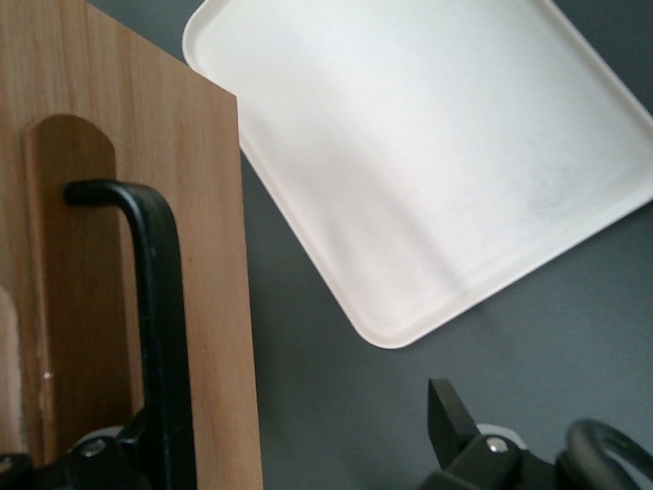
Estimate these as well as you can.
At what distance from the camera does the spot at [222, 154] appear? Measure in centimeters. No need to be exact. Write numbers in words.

Twenty-two centimetres.

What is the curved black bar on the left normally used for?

Gripping and pulling something open

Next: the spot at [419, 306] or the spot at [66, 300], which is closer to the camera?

The spot at [66, 300].

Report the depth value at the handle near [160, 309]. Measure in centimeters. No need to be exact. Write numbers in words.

Eleven centimetres.

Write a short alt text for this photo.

White tray beside a wooden panel with a black handle

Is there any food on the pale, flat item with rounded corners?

No, it's empty.

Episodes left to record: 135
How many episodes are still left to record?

There are 135 episodes left to record.

